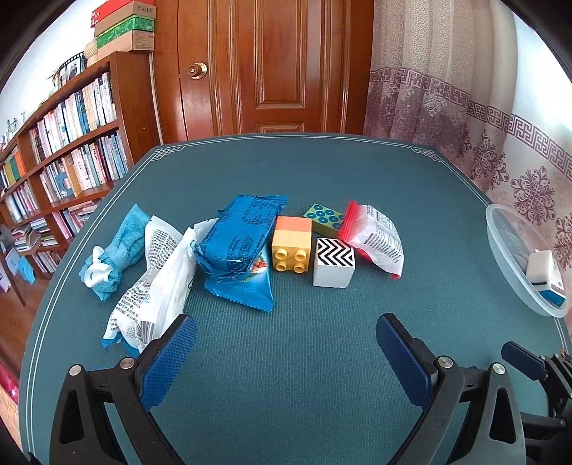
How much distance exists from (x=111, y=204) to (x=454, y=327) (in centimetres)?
49.6

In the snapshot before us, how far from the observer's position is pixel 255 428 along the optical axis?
0.351ft

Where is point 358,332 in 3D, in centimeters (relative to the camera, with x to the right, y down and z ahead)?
(5.5, 6.3, 15.7)

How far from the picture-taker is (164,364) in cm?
7.1

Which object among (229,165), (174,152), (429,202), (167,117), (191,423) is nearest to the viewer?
(191,423)

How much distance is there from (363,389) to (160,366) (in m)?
0.13

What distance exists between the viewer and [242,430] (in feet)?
0.35

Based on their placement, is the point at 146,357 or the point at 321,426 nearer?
the point at 146,357

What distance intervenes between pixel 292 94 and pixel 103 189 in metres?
0.86

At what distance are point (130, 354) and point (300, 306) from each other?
15.1 centimetres

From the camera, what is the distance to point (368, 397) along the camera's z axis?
0.12 metres

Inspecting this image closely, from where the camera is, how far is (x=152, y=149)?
1.455ft

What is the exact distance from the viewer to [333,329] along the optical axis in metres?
0.16

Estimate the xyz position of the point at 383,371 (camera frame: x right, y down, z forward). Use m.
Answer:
(0.070, 0.088, 0.133)

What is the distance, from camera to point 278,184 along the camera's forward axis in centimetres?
30.0

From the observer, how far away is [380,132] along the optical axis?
0.53 meters

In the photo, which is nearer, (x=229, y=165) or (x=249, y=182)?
(x=249, y=182)
